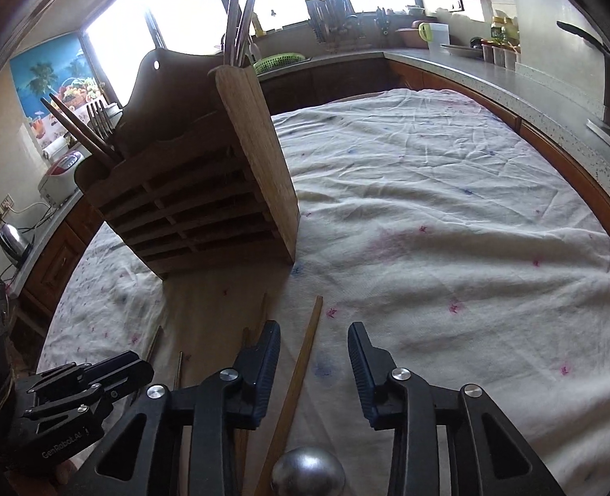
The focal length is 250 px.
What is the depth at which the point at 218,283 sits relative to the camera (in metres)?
0.179

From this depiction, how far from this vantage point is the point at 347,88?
95.4 centimetres

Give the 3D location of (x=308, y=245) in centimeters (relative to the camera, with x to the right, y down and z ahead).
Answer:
(0.2, -0.2, 18.1)

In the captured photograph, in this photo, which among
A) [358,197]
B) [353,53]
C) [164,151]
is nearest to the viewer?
[164,151]

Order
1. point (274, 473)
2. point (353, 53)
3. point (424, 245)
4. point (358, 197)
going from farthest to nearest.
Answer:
point (353, 53), point (358, 197), point (424, 245), point (274, 473)

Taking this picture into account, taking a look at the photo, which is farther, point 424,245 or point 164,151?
point 424,245

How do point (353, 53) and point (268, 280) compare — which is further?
point (353, 53)

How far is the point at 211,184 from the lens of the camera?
12.9 cm

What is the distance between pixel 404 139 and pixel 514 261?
19.3cm

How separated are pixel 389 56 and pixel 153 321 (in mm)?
1103

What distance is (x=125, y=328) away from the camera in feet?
0.574

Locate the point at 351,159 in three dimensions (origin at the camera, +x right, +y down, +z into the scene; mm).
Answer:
(48, -93, 247)

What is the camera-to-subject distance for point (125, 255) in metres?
0.252

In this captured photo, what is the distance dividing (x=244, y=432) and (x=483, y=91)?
1.751ft

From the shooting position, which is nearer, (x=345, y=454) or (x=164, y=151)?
(x=345, y=454)

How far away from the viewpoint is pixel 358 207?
192 mm

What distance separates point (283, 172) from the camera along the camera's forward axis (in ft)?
0.568

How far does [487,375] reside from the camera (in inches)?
3.42

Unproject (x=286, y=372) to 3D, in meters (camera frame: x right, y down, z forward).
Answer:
(-0.010, 0.067, 0.122)

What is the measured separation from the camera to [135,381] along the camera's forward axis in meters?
0.111

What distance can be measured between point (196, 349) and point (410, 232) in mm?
165

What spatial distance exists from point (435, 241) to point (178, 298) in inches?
7.78

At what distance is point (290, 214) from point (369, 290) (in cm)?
7.9
